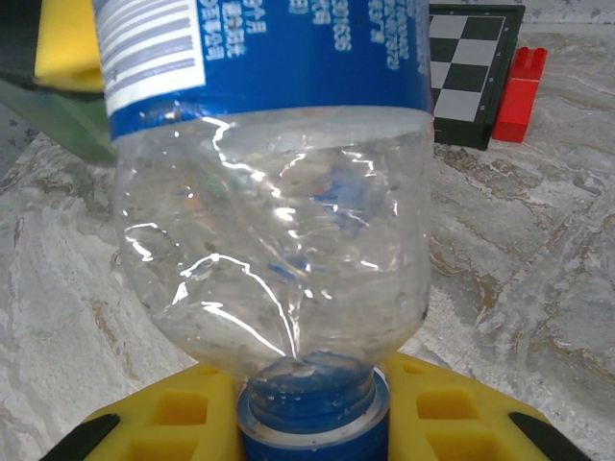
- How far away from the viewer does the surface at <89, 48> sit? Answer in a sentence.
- The camera is 3.9in from the surface at <89, 48>.
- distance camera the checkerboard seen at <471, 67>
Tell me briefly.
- Estimated at 15.9in.
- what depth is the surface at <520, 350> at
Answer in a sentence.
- It's about 12.0in away.
